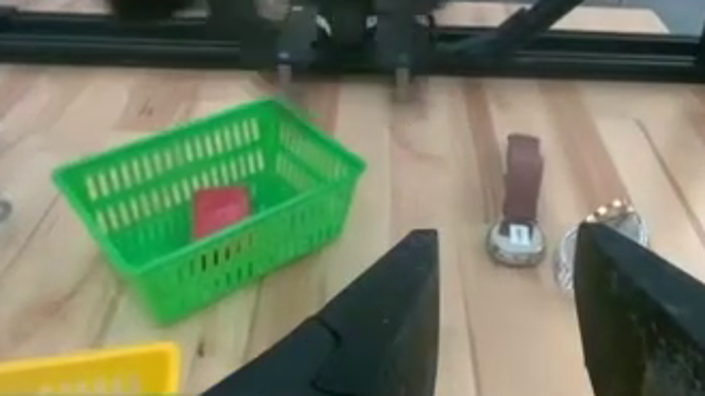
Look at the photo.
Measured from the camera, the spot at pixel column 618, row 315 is 8.3 centimeters away.
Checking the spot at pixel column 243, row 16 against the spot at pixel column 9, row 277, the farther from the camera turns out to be the spot at pixel column 9, row 277.
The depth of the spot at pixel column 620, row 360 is 8.3 centimeters.
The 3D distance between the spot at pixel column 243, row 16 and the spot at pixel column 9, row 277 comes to 25.6 centimeters.
